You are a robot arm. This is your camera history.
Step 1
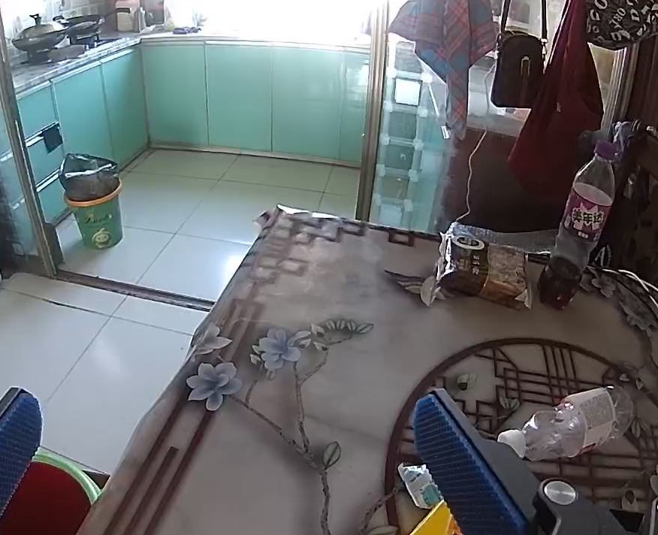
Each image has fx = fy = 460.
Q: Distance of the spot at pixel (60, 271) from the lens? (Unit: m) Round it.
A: 1.7 metres.
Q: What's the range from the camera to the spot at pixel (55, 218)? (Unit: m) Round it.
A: 1.9 metres.
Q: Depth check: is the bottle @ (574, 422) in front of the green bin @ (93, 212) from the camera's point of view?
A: Yes.
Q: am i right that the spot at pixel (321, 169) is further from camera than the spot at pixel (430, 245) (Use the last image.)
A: Yes.
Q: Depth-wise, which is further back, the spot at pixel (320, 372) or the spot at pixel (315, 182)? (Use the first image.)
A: The spot at pixel (315, 182).
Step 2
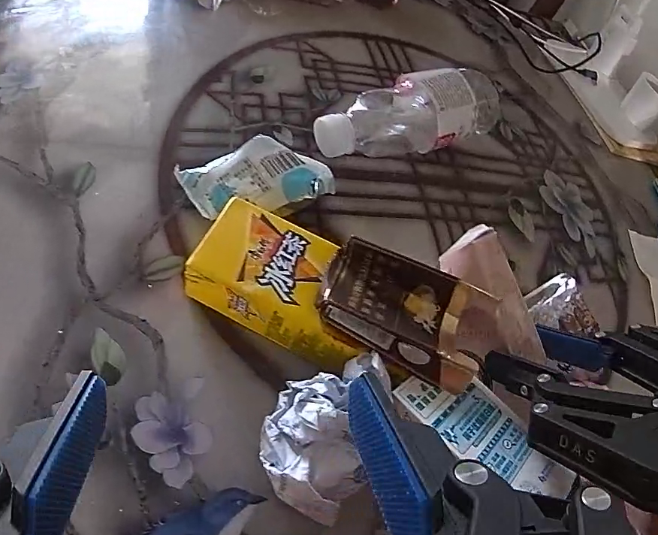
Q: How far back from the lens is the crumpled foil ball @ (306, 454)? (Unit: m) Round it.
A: 0.2 metres.
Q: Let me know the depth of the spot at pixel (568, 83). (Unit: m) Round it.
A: 0.6 metres.
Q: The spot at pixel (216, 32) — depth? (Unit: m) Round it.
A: 0.4 metres.
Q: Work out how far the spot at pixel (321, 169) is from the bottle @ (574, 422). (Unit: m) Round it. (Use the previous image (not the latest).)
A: 2.4 metres.
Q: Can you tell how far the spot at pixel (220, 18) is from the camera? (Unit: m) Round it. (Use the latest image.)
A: 0.4 metres.
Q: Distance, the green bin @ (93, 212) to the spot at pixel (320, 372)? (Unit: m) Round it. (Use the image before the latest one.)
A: 1.6 metres.
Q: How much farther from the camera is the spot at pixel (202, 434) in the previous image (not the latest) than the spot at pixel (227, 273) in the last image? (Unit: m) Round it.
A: 0.2 metres.
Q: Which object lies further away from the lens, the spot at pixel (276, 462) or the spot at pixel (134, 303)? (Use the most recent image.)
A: The spot at pixel (134, 303).
